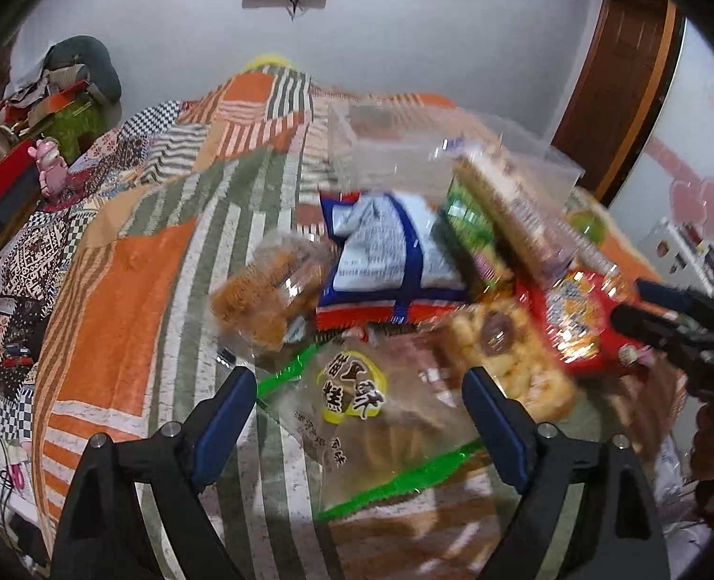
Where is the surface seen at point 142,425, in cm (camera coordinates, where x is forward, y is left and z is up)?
(11.9, 12.4, -7.8)

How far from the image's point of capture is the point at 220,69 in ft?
3.432

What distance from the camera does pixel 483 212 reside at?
6.80 inches

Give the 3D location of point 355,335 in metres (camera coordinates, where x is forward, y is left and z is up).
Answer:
(0.147, 0.001, -0.023)

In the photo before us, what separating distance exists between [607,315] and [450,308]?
113 mm

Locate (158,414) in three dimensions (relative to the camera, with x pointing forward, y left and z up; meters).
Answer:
(0.124, 0.112, -0.070)

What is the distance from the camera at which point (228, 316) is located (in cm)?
14.6

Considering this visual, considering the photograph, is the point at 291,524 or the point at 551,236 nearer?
the point at 291,524

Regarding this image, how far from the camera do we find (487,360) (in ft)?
0.400

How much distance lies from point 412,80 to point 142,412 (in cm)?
184.4

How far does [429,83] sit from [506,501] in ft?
6.218

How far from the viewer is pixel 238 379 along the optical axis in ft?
0.306

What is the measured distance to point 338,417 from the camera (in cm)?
10.9

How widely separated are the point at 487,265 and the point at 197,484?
161 mm

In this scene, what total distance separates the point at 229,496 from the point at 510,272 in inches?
8.36

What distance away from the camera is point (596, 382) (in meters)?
0.139

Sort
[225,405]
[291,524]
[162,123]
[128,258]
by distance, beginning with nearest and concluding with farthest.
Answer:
[225,405] → [291,524] → [128,258] → [162,123]

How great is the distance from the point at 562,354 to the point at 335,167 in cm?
26.8

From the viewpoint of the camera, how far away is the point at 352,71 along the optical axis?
49.48 inches

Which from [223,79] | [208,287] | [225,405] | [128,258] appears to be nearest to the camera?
[225,405]

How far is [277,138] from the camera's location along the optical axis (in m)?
0.356

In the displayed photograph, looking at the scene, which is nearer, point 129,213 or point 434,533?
point 434,533

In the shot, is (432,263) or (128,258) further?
(128,258)
